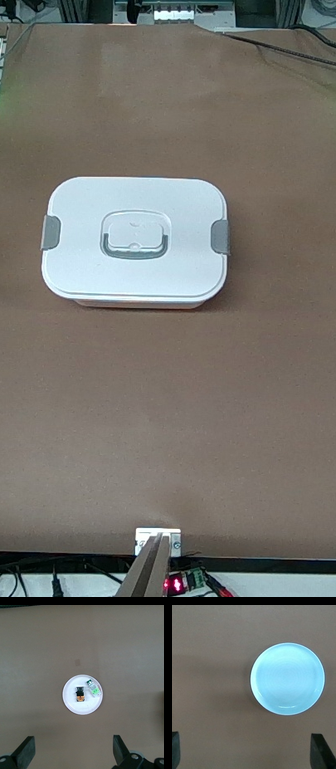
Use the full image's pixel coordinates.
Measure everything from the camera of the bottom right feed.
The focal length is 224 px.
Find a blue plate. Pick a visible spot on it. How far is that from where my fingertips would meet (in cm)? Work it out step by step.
Where the fingertips would meet: pixel (247, 738), depth ~ 16.4 cm
Blue plate: pixel (287, 678), depth ~ 57.3 cm
Forward = object depth - fingertip depth = 57.3 - 16.4 = 40.9 cm
Right of the fingertips ~ 7.6 cm
Down from the fingertips ~ -0.5 cm
Total distance = sqrt(forward**2 + right**2 + down**2) = sqrt(40.9**2 + 7.6**2 + (-0.5)**2) = 41.6 cm
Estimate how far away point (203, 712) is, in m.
0.59
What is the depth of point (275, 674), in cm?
57.1
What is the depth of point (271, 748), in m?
0.60
